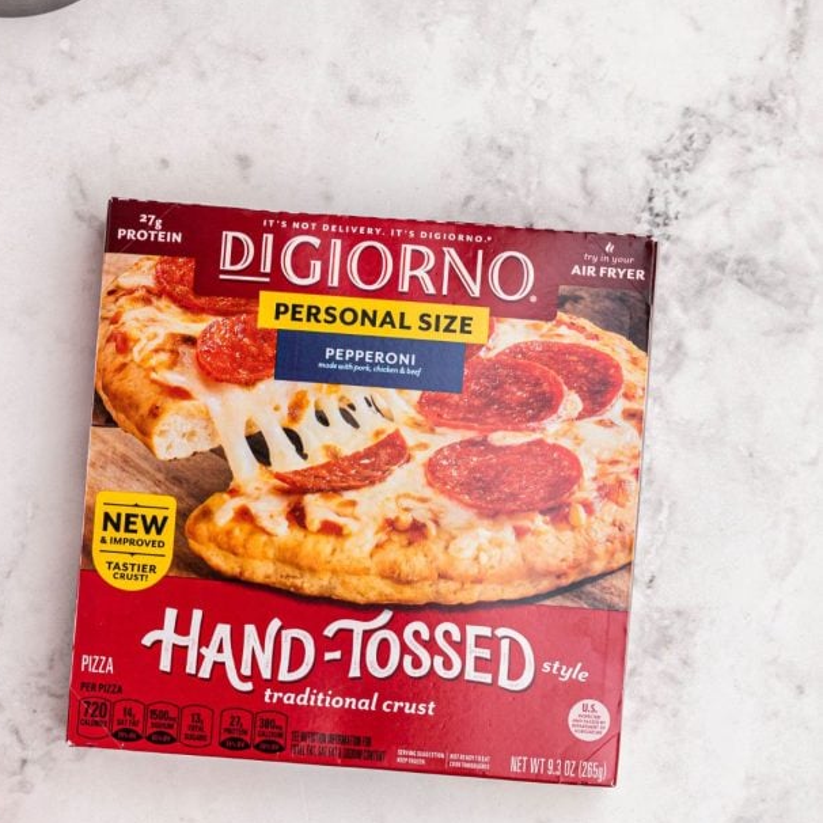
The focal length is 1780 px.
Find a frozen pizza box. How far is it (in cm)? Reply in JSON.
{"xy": [360, 492], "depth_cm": 56.8}
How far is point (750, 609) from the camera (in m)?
0.590
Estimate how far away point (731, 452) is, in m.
0.591
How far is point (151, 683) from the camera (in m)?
0.566
